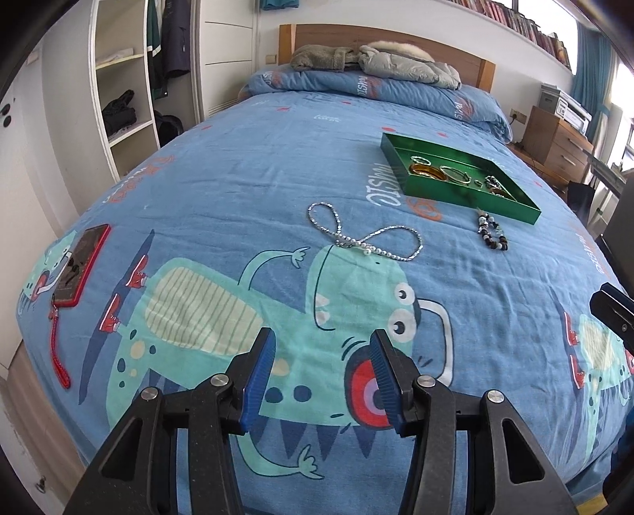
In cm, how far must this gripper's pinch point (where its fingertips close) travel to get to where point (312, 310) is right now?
8.1

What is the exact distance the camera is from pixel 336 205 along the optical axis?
0.996ft

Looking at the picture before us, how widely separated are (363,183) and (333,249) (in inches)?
5.88

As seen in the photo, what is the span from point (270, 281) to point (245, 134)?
1.569ft

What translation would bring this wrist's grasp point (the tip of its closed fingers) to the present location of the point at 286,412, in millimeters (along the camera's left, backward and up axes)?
(26, -24, -69)

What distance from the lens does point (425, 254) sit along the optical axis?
0.852 feet

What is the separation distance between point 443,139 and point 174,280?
795mm

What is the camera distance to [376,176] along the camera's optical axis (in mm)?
362

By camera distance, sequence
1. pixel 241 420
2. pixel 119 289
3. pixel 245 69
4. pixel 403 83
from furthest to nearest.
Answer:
1. pixel 245 69
2. pixel 403 83
3. pixel 119 289
4. pixel 241 420

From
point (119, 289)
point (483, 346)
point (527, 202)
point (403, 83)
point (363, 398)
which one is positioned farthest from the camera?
point (403, 83)

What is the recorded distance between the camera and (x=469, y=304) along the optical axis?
218 mm

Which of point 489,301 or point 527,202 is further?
point 527,202

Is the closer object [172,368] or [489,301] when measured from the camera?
[172,368]

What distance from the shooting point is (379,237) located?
271 mm

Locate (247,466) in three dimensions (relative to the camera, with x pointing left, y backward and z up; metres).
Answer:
(0.053, -0.125, -0.140)

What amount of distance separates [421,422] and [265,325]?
0.521 feet

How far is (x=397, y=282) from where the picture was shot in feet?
0.760

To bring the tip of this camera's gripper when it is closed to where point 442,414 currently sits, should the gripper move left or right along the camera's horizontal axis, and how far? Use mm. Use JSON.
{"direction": "right", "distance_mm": 37}

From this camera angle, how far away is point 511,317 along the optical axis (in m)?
0.205

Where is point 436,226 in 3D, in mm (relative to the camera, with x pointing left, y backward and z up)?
(-149, -290, 56)

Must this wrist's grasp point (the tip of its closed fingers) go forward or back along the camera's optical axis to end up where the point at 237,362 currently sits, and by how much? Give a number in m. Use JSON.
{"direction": "back", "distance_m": 0.040}

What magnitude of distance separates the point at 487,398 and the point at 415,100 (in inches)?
54.92

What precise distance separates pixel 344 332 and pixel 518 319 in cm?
20.1

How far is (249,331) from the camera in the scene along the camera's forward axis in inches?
7.71

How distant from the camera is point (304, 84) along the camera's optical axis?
1036 mm

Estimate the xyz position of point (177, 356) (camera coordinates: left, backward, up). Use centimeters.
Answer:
(12.5, -17.4, -7.4)

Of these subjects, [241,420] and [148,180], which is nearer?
[241,420]
